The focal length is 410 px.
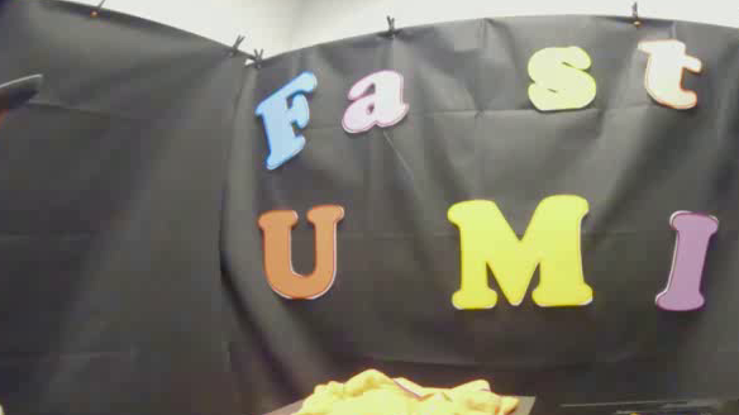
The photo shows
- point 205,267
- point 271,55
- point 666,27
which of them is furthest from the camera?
point 271,55

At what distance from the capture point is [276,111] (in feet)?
4.553

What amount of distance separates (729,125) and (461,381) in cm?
108.8

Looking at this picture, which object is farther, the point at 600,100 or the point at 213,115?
the point at 213,115

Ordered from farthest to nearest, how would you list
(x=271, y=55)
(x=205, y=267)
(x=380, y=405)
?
(x=271, y=55)
(x=205, y=267)
(x=380, y=405)

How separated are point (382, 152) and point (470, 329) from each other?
61.0 cm

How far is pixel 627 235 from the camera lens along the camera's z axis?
838mm

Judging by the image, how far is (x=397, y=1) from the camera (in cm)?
174.5

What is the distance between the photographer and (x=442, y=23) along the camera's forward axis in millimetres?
1200

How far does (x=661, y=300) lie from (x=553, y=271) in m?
0.290

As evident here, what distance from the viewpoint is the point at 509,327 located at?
3.074 feet

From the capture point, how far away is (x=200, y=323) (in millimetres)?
1214

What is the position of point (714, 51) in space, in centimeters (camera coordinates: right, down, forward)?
(91.4, -60.0, 79.5)

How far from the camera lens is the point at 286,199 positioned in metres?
1.290

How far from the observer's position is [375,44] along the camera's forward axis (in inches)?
50.73

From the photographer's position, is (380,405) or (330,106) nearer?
(380,405)

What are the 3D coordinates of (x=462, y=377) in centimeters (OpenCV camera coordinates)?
(22.3, 51.3, 97.1)

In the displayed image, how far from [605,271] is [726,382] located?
492 millimetres

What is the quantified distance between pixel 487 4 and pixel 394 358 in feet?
4.735

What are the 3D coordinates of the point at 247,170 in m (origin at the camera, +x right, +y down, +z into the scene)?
(-0.438, -0.157, 1.378)

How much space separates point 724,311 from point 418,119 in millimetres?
1030

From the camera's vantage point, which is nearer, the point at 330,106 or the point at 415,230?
the point at 415,230

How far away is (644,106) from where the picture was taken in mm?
861
